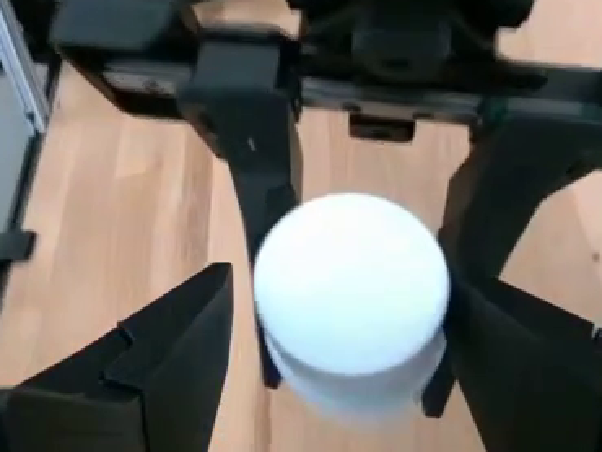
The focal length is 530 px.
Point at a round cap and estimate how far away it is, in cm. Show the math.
Pixel: (353, 285)
Edges: (256, 306), (448, 306)
Apparent size = 448 - 256 = 192 px
True size ≈ 3.1 cm
Distance from the camera = focal length * true size / apparent size = 530 * 3.1 / 192 = 8.6 cm
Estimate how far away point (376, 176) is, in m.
0.342
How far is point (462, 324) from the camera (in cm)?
9.3
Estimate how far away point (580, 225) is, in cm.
28.3
